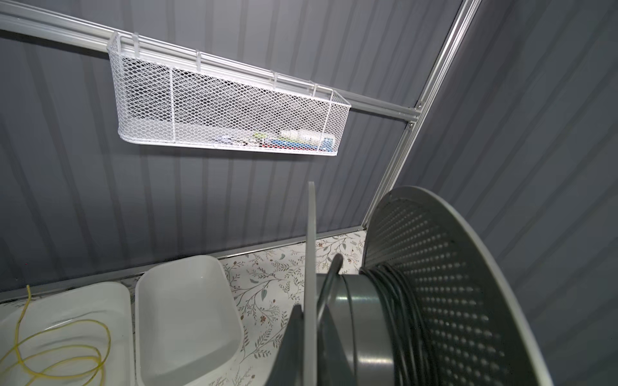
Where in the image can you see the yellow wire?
(67,347)

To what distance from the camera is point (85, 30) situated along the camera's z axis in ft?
1.001

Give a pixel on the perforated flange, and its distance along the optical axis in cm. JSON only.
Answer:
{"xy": [435, 284], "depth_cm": 10.4}

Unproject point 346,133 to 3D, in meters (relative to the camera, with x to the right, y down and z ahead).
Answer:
(0.110, -0.168, 0.650)

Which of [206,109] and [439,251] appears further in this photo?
[206,109]

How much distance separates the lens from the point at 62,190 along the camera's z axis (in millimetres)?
402

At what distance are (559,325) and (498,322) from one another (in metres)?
0.702

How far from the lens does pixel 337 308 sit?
113mm

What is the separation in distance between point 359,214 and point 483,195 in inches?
16.60

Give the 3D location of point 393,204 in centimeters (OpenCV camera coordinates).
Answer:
(6.0, 0.7, 15.4)

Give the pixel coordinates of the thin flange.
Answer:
[311,250]

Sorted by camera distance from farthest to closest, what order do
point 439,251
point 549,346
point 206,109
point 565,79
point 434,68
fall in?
point 434,68 → point 549,346 → point 565,79 → point 206,109 → point 439,251

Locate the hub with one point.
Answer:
[364,310]

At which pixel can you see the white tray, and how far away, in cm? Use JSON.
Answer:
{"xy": [187, 301], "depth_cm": 49.1}

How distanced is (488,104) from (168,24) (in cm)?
74.8

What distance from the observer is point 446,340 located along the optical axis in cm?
9.4

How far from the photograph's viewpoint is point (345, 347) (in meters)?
0.104

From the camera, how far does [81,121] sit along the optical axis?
1.198 feet

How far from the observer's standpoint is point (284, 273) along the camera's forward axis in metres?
0.628

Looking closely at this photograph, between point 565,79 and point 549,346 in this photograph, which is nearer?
point 565,79

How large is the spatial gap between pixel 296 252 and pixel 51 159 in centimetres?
57.1

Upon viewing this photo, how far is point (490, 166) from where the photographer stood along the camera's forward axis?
0.584 meters
